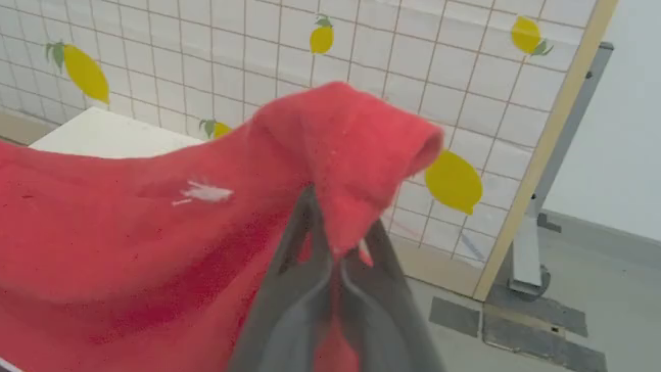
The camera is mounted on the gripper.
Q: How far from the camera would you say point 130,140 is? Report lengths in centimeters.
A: 76.9 centimeters
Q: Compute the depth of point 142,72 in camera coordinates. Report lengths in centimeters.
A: 74.4 centimeters
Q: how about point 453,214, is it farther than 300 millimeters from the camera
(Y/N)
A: Y
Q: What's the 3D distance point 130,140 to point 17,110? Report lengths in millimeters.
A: 294 millimeters
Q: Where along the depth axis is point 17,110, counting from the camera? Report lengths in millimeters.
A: 893 millimeters
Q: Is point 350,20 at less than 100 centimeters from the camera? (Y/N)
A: Y
